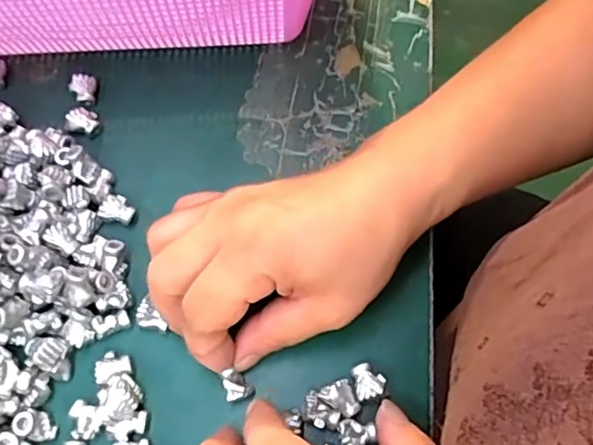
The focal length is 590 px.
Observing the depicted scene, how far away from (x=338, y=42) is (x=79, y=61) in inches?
5.82

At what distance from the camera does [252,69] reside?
0.340 metres

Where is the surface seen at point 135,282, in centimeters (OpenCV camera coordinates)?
(-7.9, 2.9, 29.1)

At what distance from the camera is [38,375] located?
26.6 cm

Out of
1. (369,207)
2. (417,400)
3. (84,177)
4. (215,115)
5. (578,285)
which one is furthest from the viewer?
(215,115)

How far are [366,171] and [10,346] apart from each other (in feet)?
0.586

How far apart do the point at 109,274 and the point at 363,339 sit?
12.5 centimetres

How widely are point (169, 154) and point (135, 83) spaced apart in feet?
0.160

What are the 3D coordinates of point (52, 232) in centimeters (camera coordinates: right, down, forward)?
(-11.6, 0.5, 28.2)

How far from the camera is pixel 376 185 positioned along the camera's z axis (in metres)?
0.246

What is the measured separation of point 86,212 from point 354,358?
0.491ft

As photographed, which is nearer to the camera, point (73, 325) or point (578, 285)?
point (578, 285)

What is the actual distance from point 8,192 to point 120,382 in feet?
0.353

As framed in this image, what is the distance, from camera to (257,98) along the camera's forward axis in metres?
0.331

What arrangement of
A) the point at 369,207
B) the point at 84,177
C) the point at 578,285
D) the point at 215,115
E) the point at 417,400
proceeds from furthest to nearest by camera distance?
the point at 215,115 → the point at 84,177 → the point at 417,400 → the point at 369,207 → the point at 578,285

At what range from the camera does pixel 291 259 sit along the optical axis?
226 millimetres

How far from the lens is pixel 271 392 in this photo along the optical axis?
0.894ft

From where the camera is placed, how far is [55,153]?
0.303 meters

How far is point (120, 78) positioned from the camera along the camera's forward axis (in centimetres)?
33.5

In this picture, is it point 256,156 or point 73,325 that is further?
point 256,156

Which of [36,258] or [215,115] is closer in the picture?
[36,258]

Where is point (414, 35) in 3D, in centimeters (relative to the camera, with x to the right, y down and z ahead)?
(7.0, -11.1, 34.9)

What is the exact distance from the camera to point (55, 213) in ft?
0.963
